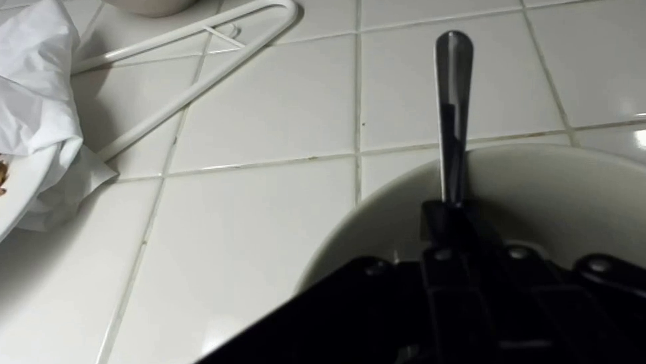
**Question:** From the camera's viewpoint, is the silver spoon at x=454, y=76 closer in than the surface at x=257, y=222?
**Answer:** yes

